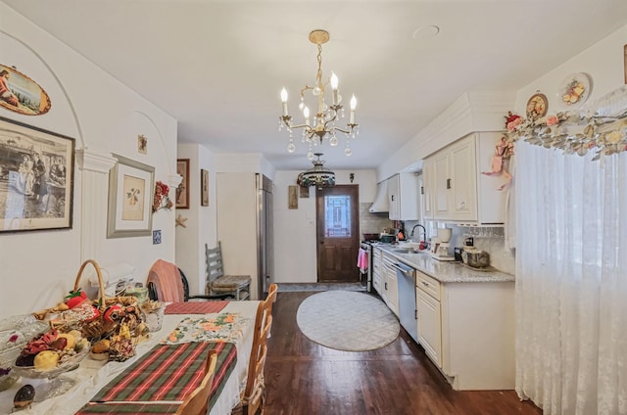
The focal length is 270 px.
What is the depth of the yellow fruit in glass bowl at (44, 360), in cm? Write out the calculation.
Opposite edges: (33, 360), (58, 360)
Real span ~ 8.4 cm
Span in the image = 58 - 33 = 25 px
Depth = focal length * real span / span in the image = 270 * 8.4 / 25 = 90.7 cm
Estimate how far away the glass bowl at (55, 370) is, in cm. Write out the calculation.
Opposite edges: (12, 371), (89, 352)
Real span ~ 26.5 cm
Span in the image = sqrt((89 - 12)**2 + (371 - 352)**2) = 79 px
Depth = focal length * real span / span in the image = 270 * 26.5 / 79 = 90.6 cm
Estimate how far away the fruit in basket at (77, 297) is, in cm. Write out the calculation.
Opposite edges: (64, 304), (86, 294)
Real span ~ 12.2 cm
Span in the image = sqrt((86 - 64)**2 + (304 - 294)**2) = 24 px
Depth = focal length * real span / span in the image = 270 * 12.2 / 24 = 137.2 cm
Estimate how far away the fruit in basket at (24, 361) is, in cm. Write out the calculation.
Opposite edges: (16, 360), (33, 360)
Real span ~ 6.1 cm
Span in the image = 33 - 16 = 17 px
Depth = focal length * real span / span in the image = 270 * 6.1 / 17 = 96.9 cm
